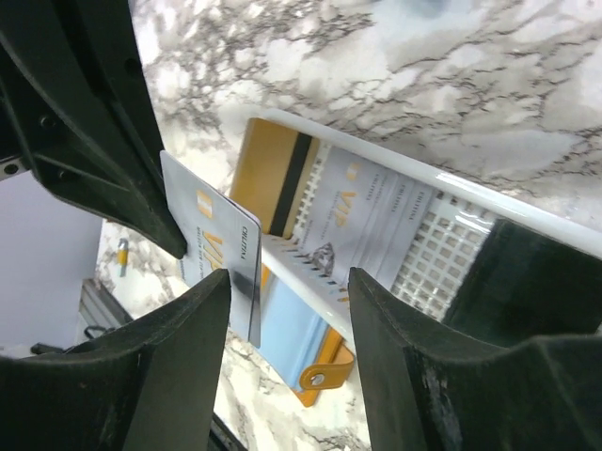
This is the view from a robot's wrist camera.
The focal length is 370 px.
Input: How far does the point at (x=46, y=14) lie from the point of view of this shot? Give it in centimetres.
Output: 12.9 cm.
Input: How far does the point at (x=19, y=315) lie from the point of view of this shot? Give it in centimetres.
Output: 68.6 cm.
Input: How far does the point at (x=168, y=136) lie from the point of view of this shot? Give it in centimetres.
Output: 50.6 cm.
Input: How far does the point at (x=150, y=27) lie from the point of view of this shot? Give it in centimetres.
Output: 58.6 cm.
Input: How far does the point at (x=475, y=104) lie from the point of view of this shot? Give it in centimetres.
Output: 21.2 cm.
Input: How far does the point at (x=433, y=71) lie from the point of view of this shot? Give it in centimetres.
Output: 23.3 cm.
